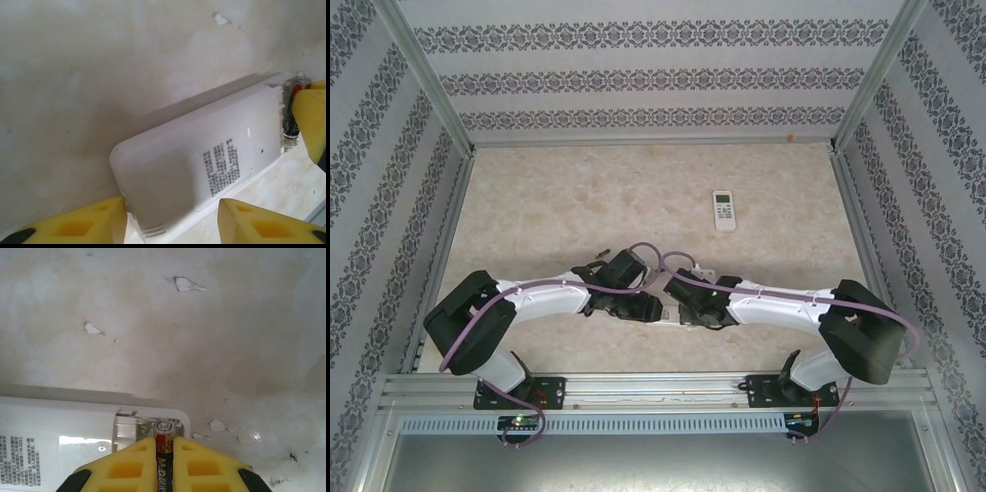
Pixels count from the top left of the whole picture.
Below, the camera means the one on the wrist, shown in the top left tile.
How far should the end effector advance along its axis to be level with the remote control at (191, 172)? 0.010m
